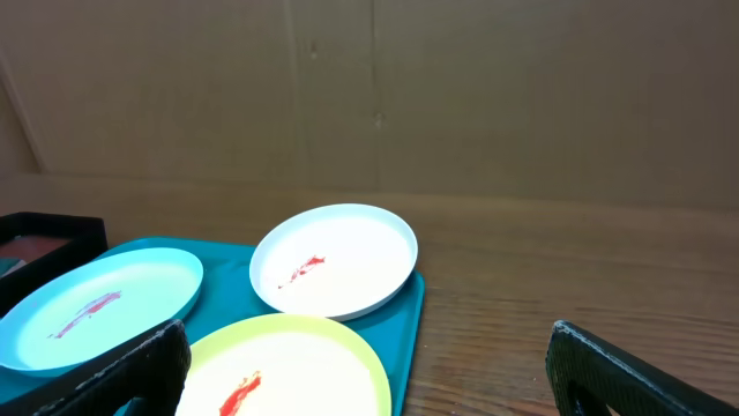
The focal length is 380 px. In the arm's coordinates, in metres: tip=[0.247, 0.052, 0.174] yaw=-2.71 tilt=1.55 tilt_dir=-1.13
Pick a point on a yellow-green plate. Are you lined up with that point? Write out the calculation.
Yellow-green plate: pixel (289, 370)
Going straight down, the gripper lands: below the image
Offset right in the image ≈ -0.075 m
Offset up in the image ≈ 0.148 m
Image right, in the arm's axes = (cos(yaw), sin(yaw)) = (cos(-2.71), sin(-2.71)) = (-0.908, -0.418)
Image up, in the arm's axes = (-sin(yaw), cos(yaw)) = (0.418, -0.908)
Move = offset right * image right + offset up * image up = -0.075 * (-0.908, -0.418) + 0.148 * (0.418, -0.908) = (0.130, -0.103) m
New position = tip + move = (0.247, 0.052) + (0.130, -0.103) = (0.377, -0.051) m
Distance to move = sqrt(0.130^2 + (-0.103)^2) = 0.166 m
Lined up (within 0.02 m)? 0.166 >= 0.02, so no
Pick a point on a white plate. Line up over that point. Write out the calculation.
White plate: pixel (335, 260)
Going straight down, the gripper lands: below the image
Offset right in the image ≈ -0.049 m
Offset up in the image ≈ 0.293 m
Image right, in the arm's axes = (cos(yaw), sin(yaw)) = (cos(-2.71), sin(-2.71)) = (-0.908, -0.418)
Image up, in the arm's axes = (-sin(yaw), cos(yaw)) = (0.418, -0.908)
Move = offset right * image right + offset up * image up = -0.049 * (-0.908, -0.418) + 0.293 * (0.418, -0.908) = (0.167, -0.246) m
New position = tip + move = (0.247, 0.052) + (0.167, -0.246) = (0.414, -0.194) m
Distance to move = sqrt(0.167^2 + (-0.246)^2) = 0.297 m
Lined up to begin with (within 0.02 m)? 0.297 >= 0.02, so no
